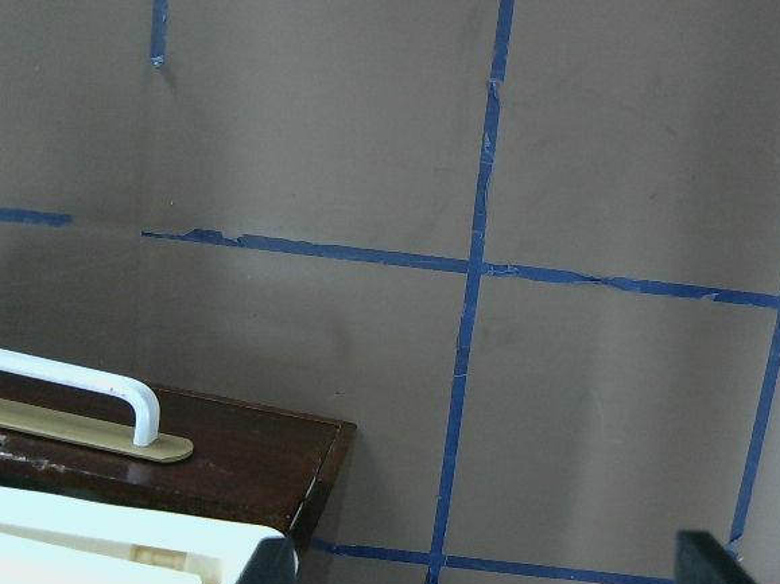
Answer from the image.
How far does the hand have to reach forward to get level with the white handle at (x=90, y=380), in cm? 15.5 cm
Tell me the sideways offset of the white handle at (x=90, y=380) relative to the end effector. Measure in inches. 7.3 in left
